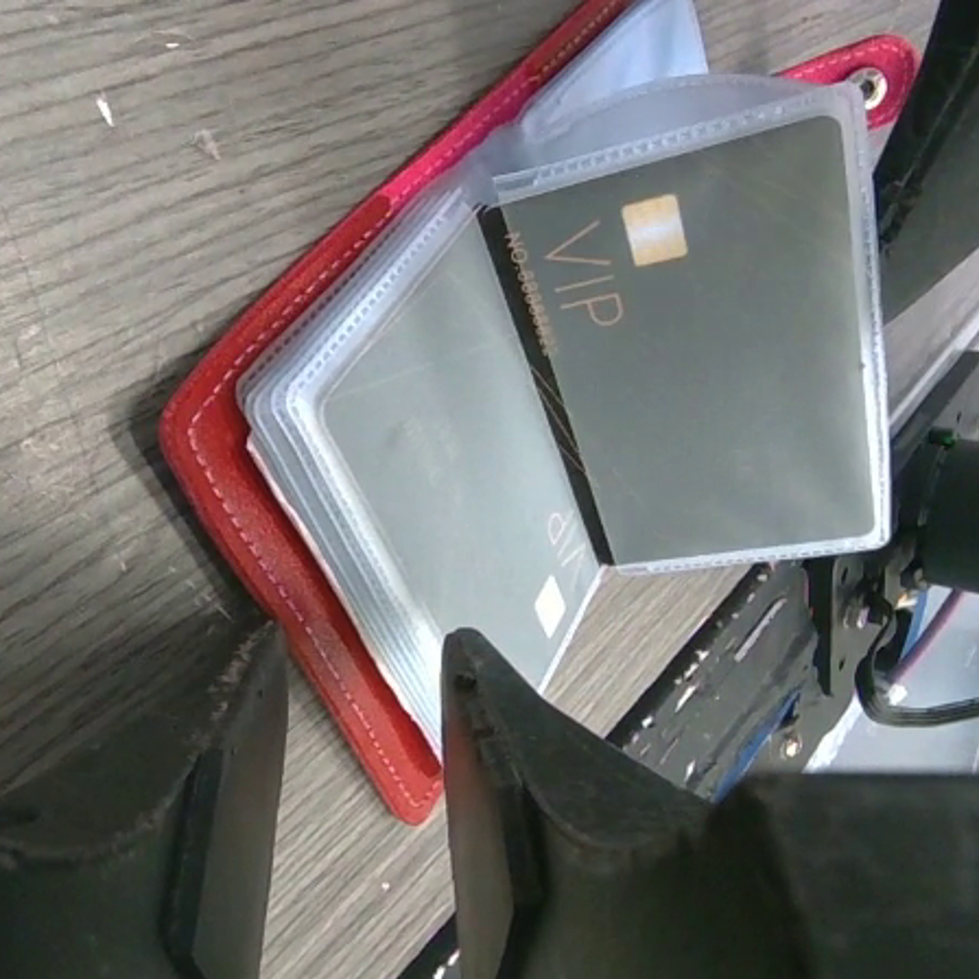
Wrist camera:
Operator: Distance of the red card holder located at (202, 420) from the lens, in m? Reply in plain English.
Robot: In camera coordinates, the red card holder located at (202, 420) has a depth of 0.128 metres.
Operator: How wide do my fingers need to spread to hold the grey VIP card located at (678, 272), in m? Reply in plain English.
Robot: The grey VIP card located at (678, 272) measures 0.054 metres across.
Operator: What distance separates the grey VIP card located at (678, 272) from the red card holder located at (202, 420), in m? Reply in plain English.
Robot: The distance separating the grey VIP card located at (678, 272) and the red card holder located at (202, 420) is roughly 0.080 metres.
